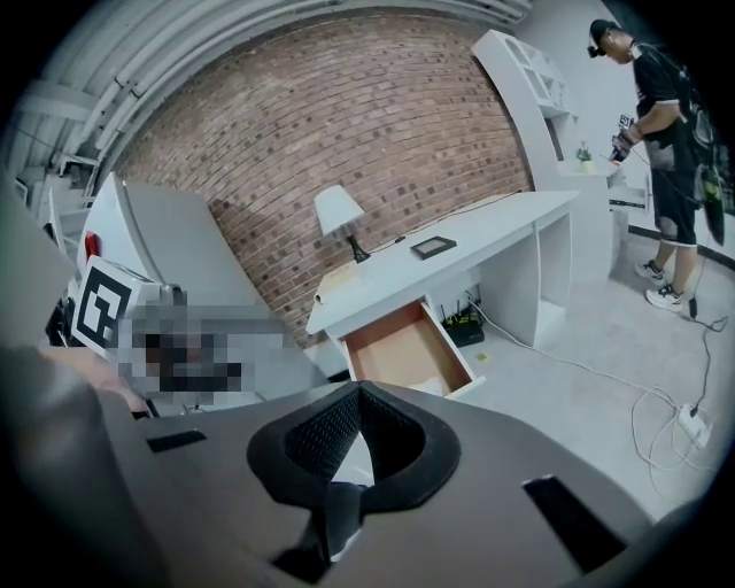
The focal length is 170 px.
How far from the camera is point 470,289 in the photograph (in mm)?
1042

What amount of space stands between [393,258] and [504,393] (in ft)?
2.710

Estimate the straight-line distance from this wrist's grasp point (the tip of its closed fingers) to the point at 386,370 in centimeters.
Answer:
48.8

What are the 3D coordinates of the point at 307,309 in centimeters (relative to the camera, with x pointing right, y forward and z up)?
(-36.2, 104.2, -9.4)

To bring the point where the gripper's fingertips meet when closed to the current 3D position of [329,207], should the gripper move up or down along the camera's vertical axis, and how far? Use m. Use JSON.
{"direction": "up", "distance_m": 0.426}

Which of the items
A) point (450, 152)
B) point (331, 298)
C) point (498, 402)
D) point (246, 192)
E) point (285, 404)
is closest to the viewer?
point (285, 404)

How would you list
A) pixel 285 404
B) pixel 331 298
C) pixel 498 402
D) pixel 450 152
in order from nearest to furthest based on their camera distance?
pixel 285 404
pixel 331 298
pixel 498 402
pixel 450 152

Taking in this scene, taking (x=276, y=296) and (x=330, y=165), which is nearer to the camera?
(x=330, y=165)

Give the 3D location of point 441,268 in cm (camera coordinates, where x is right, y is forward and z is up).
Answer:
(18.9, 41.1, 6.5)

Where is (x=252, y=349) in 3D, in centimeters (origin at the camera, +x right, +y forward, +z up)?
(-47.3, 63.1, -23.0)

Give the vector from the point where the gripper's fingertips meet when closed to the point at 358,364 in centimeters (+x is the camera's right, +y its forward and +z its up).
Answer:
(-1.6, 45.2, -18.3)

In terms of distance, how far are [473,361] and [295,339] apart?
1098mm

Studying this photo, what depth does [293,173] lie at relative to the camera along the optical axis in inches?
30.29

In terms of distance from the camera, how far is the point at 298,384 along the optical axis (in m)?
0.813

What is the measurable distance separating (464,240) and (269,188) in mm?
955

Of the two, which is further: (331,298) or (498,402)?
(498,402)

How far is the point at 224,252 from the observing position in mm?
722

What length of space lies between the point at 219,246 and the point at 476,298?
1.548 m

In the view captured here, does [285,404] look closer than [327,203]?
Yes

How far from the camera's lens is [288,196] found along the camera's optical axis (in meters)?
0.808

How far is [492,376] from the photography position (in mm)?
740

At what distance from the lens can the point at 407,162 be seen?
83.0 cm

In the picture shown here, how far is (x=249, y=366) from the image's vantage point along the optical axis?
566 millimetres

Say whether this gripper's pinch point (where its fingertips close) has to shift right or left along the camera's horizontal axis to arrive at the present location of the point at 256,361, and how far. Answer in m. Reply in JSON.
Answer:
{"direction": "left", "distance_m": 0.441}

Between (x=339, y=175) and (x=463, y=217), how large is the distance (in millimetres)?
665

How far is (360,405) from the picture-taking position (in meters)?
0.099

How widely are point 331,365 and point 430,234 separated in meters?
1.024
